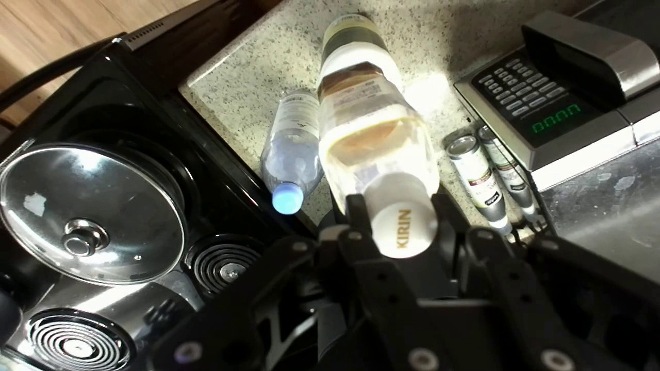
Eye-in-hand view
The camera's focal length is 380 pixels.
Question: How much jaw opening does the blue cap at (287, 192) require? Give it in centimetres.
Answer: I'd say 3.2 cm.

